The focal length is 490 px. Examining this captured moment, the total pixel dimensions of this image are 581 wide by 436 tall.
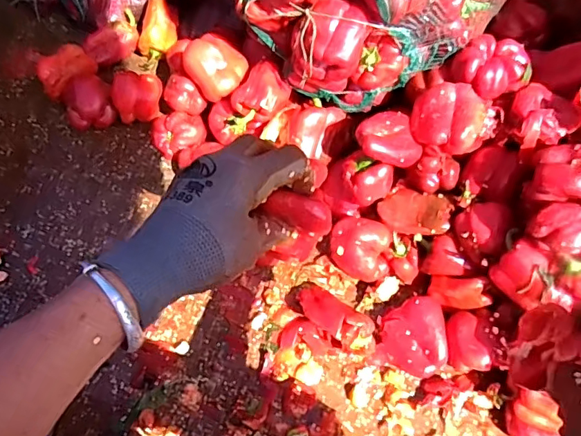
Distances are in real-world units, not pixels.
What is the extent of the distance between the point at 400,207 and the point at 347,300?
163 millimetres

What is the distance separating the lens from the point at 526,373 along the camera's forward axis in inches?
13.99

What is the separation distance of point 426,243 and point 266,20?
39.3 cm

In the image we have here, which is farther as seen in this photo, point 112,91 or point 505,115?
point 112,91

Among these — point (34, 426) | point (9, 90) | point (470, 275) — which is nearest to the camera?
point (34, 426)

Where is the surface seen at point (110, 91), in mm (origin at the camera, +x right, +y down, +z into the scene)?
(-321, -225, 851)

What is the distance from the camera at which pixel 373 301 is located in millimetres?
747

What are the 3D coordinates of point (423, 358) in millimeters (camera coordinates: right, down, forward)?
(183, 193, 688)

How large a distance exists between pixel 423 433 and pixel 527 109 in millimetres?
449

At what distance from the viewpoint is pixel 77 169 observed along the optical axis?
84.7 centimetres

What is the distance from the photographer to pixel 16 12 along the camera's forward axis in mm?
998

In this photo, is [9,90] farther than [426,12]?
Yes

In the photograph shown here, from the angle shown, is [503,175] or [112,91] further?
[112,91]

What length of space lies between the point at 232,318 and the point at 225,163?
46.9 centimetres

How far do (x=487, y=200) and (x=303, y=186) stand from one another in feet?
1.511

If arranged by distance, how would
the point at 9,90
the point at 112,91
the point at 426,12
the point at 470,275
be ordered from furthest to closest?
the point at 9,90 > the point at 112,91 > the point at 470,275 > the point at 426,12

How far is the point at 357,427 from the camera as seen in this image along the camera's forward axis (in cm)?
67.6

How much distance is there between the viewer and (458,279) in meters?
0.704

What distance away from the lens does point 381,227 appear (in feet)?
2.417

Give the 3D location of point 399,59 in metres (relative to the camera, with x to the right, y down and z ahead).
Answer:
(0.147, -0.215, 0.673)

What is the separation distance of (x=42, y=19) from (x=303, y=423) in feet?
3.060

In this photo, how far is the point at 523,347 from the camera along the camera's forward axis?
0.357 metres

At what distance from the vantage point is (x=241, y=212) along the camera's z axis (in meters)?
0.304
